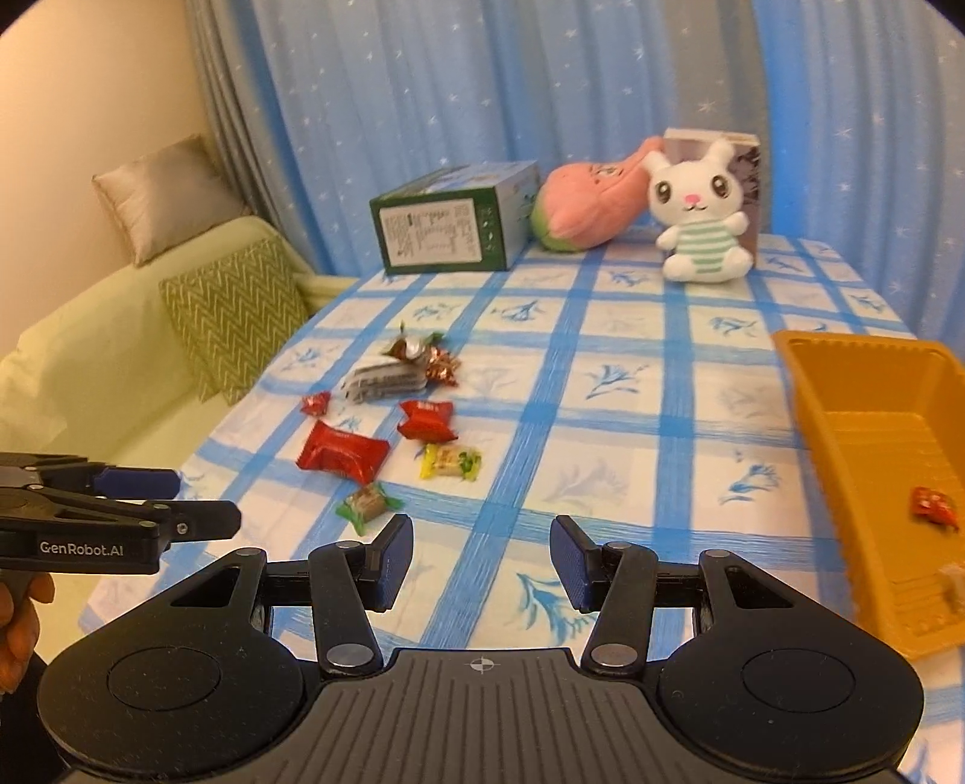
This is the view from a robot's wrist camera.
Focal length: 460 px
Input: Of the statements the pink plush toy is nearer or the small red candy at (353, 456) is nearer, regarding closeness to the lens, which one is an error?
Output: The pink plush toy is nearer
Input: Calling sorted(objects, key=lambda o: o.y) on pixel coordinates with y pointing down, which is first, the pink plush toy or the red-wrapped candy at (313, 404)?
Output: The pink plush toy
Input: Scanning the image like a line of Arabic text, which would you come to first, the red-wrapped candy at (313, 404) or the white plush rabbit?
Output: The white plush rabbit
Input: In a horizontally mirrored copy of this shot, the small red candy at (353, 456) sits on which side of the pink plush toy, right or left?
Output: Right
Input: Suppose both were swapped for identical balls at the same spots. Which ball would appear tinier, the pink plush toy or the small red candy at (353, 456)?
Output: The pink plush toy
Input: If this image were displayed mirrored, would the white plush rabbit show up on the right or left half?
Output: Left
